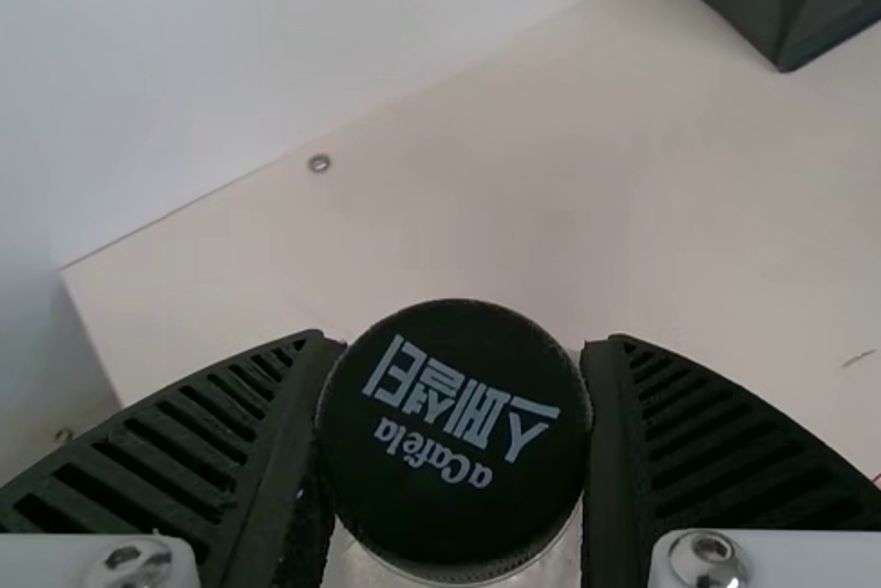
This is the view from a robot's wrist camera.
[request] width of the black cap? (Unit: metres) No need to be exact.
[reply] 0.04 m
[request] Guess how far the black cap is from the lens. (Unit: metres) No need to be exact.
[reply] 0.10 m
